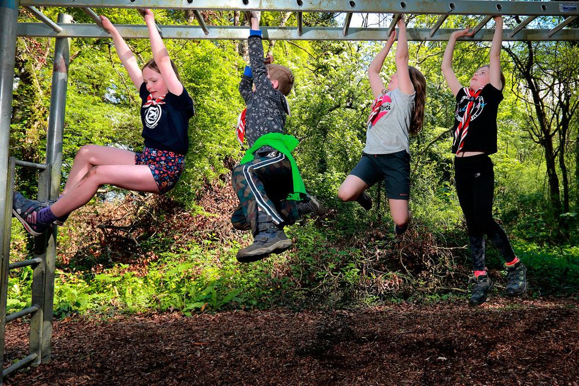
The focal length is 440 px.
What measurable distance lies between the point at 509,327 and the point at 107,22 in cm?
454

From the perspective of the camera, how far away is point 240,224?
10.3 feet

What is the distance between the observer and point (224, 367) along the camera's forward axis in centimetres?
378

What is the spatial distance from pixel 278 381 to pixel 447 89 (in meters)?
8.20

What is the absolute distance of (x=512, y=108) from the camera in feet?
31.0

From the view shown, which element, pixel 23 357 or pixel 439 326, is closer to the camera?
pixel 23 357

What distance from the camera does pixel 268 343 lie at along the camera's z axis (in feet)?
14.5

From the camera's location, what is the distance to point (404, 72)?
339cm

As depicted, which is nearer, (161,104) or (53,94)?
(161,104)

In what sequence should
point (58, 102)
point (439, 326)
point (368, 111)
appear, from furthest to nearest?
point (368, 111)
point (439, 326)
point (58, 102)

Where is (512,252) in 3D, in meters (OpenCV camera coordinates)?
(1.69, 0.45, 3.34)

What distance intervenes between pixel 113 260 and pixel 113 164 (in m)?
5.88

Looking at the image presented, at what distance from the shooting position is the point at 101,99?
8.69 meters

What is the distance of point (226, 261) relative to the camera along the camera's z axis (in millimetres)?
7320

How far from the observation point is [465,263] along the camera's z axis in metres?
7.30

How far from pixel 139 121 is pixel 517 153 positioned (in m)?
12.2

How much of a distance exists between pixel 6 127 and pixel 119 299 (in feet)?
14.0

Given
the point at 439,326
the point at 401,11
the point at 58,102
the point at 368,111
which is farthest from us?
the point at 368,111

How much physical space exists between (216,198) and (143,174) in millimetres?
6128

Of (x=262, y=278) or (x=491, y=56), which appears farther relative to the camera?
(x=262, y=278)

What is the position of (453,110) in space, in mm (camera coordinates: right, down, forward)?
(3585, -1802, 9625)

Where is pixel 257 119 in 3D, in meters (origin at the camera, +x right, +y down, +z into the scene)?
(-0.22, -0.51, 3.05)

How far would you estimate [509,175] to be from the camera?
12805 mm
